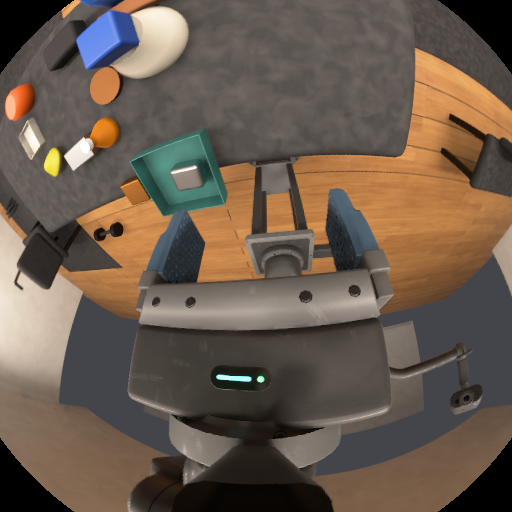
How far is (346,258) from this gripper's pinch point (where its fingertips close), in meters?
0.066

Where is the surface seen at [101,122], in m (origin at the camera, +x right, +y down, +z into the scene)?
(-0.381, -0.329, 0.270)

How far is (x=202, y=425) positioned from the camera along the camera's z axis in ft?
0.130

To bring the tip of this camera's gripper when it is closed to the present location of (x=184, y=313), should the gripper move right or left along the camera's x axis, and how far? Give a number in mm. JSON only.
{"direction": "left", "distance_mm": 29}

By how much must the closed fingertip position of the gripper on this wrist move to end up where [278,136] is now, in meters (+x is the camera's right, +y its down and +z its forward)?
(0.049, -0.247, 0.243)

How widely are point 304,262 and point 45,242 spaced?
2472 mm

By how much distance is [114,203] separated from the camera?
146.3 centimetres

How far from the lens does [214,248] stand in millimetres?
2015

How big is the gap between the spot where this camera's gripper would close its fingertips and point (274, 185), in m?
0.798

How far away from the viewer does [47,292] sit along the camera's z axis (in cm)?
254.6

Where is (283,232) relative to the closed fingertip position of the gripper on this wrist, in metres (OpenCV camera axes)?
(0.071, -0.036, 0.370)

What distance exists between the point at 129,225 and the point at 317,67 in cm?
211.5

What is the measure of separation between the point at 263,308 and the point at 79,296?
20.328ft

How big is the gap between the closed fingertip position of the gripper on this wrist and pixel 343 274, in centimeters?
7.9

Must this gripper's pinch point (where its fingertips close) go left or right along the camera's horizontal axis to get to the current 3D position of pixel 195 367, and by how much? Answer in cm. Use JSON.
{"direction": "left", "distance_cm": 2.2}

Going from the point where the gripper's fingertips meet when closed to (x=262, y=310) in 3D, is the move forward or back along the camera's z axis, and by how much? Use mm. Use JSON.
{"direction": "back", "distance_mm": 66}

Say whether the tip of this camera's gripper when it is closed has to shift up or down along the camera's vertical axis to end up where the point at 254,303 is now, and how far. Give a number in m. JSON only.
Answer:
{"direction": "down", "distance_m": 0.043}

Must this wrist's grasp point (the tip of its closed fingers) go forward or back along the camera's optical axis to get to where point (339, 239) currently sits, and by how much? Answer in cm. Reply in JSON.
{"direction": "back", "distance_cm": 2.8}

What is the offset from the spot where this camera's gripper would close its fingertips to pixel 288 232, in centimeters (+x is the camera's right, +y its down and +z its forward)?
(8.4, -3.6, 36.7)

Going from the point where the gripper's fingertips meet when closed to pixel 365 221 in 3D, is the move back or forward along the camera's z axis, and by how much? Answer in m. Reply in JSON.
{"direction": "back", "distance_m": 0.044}
